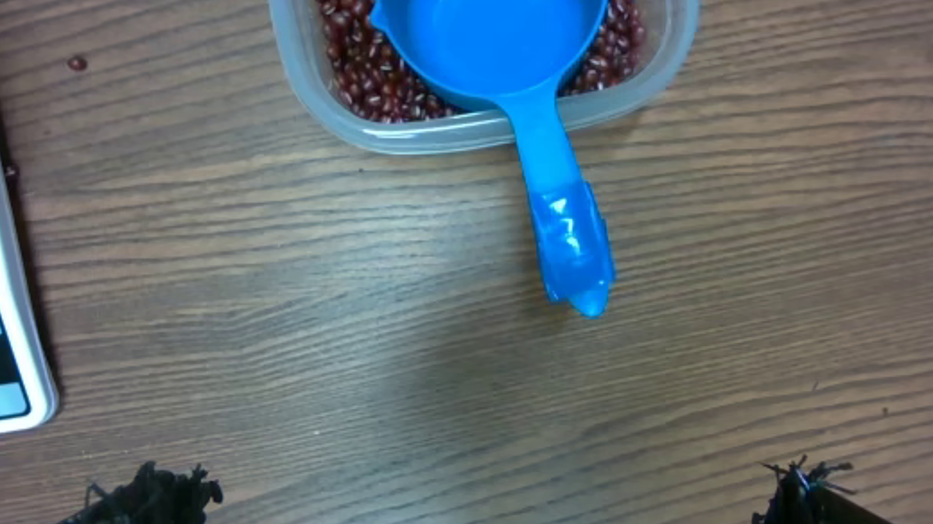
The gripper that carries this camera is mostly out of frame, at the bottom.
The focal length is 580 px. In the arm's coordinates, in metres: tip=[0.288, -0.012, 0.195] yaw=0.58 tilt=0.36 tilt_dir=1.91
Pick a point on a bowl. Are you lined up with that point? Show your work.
Bowl: pixel (470, 130)
Going straight down, the gripper lands at: (454, 334)
Gap right in the picture ≈ 0.004 m
Gap up in the picture ≈ 0.088 m
Picture right, in the arm's axes = (cos(yaw), sin(yaw)) = (cos(0.58), sin(0.58)) = (0.836, 0.548)
Picture up, in the arm's axes = (-sin(yaw), cos(yaw)) = (-0.548, 0.836)
Move = gap right * picture right + gap up * picture up = 0.004 * (0.836, 0.548) + 0.088 * (-0.548, 0.836) = (-0.045, 0.076) m
New position = tip + move = (0.288, -0.012) + (-0.045, 0.076) = (0.243, 0.064) m
Length of the move = sqrt((-0.045)^2 + 0.076^2) = 0.088 m
Lined up (within 0.02 m)? 0.088 >= 0.02, so no
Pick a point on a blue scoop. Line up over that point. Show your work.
Blue scoop: pixel (490, 31)
Going straight down, the gripper lands at: (454, 334)
Gap right in the picture ≈ 0.015 m
Gap up in the picture ≈ 0.137 m
Picture right, in the arm's axes = (cos(yaw), sin(yaw)) = (cos(0.58), sin(0.58)) = (0.836, 0.548)
Picture up, in the arm's axes = (-sin(yaw), cos(yaw)) = (-0.548, 0.836)
Move = gap right * picture right + gap up * picture up = 0.015 * (0.836, 0.548) + 0.137 * (-0.548, 0.836) = (-0.063, 0.123) m
New position = tip + move = (0.288, -0.012) + (-0.063, 0.123) = (0.225, 0.111) m
Length of the move = sqrt((-0.063)^2 + 0.123^2) = 0.138 m
Lined up before the move (within 0.02 m)? 0.138 >= 0.02, so no
